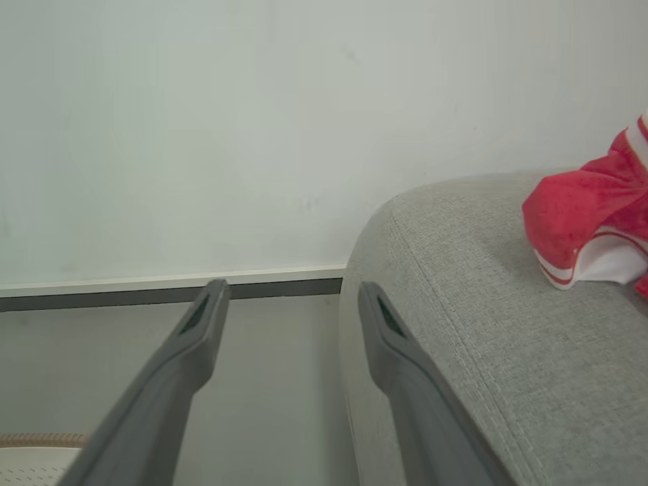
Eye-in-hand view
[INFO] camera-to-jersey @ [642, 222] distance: 6.3 inches
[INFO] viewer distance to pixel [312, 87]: 19.0 inches
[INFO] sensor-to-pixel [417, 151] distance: 21.5 inches
